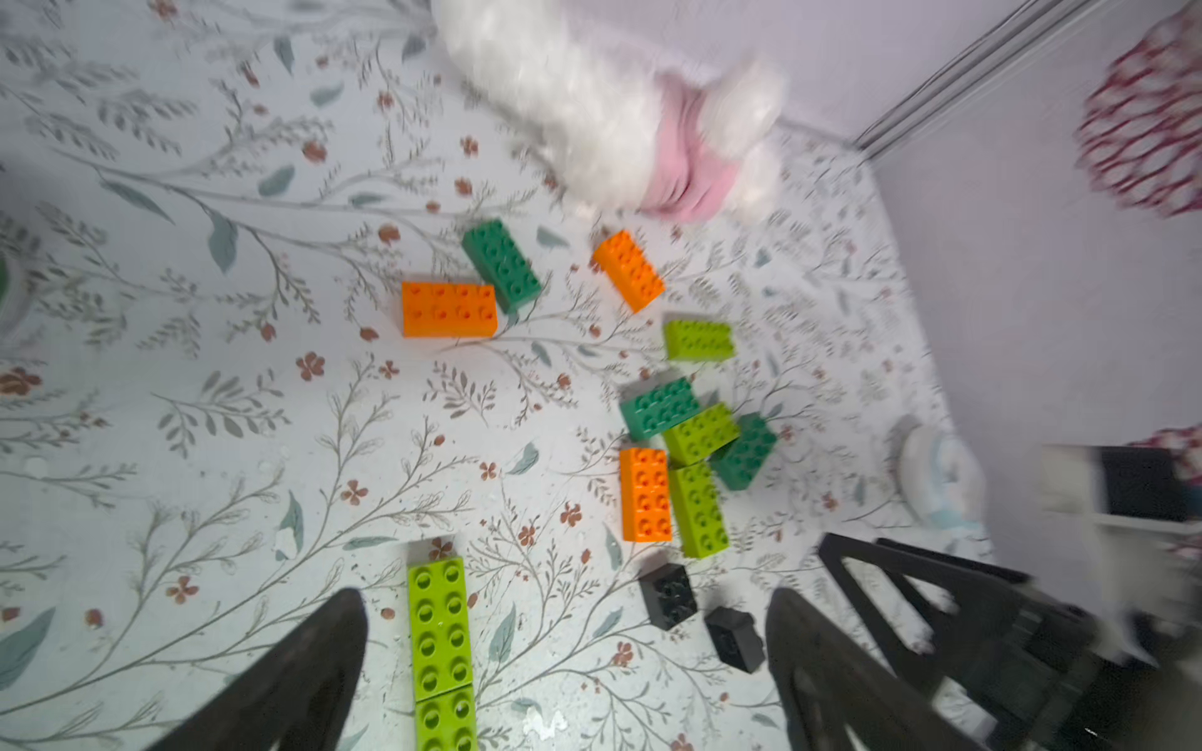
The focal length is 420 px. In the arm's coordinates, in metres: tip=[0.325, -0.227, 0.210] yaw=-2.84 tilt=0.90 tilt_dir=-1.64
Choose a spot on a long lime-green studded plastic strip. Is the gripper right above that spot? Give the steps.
Long lime-green studded plastic strip: at (439, 624)
Spot straight below the gripper: (446, 563)
Error right in the picture ≈ -0.001 m
Error up in the picture ≈ -0.030 m
Picture right, in the arm's axes = (cos(yaw), sin(yaw)) = (cos(-2.84), sin(-2.84)) = (-0.955, -0.297)
Picture up, in the arm's axes = (-sin(yaw), cos(yaw)) = (0.297, -0.955)
Move = error right × picture right + error up × picture up = -0.001 × (-0.955, -0.297) + (-0.030) × (0.297, -0.955) = (-0.008, 0.029) m
New position = tip + move = (0.325, -0.227) + (-0.008, 0.029) = (0.317, -0.198) m
Distance to move = √((-0.008)² + 0.029²) = 0.030 m
Lined up (within 0.02 m)? 0.030 ≥ 0.02, so no
